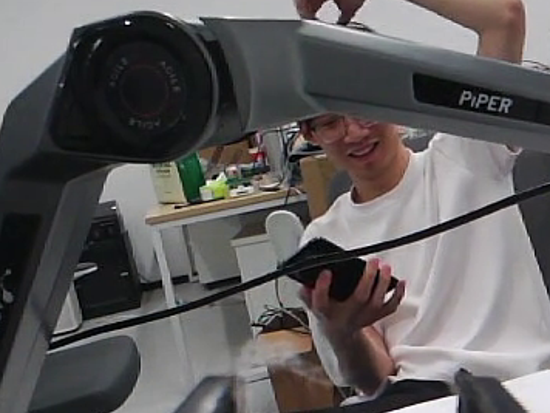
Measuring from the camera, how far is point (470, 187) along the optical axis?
101.2 cm

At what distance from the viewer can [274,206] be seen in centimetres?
293.8

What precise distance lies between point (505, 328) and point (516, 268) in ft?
0.287

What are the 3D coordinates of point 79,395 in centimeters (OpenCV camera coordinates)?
(-39.6, 38.6, 157.7)

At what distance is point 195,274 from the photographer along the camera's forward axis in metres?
4.512

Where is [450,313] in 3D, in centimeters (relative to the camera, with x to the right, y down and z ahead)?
(25.0, 15.2, 104.8)

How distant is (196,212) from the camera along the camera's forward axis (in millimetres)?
2773

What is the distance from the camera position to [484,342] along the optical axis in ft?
3.329

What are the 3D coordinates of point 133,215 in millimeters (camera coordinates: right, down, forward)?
(-782, 54, 4286)

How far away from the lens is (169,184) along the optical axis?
3083 mm

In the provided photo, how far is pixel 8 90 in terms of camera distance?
3.994m

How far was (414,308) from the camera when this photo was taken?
1053mm

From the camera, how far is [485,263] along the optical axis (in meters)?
1.044
